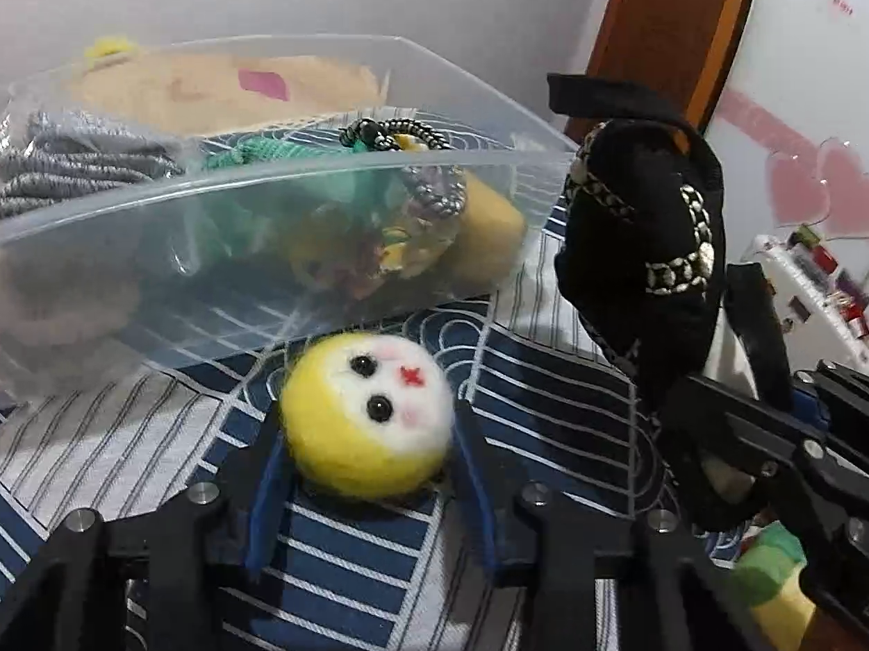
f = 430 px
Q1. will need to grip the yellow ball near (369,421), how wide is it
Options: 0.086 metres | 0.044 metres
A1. 0.044 metres

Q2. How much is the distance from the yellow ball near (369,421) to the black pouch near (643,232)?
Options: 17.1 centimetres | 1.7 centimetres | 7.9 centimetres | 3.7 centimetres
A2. 7.9 centimetres

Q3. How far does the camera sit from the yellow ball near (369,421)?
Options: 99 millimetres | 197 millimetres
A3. 99 millimetres

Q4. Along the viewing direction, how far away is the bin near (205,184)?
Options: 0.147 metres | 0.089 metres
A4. 0.089 metres

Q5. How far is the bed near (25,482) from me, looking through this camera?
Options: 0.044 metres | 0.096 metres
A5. 0.096 metres

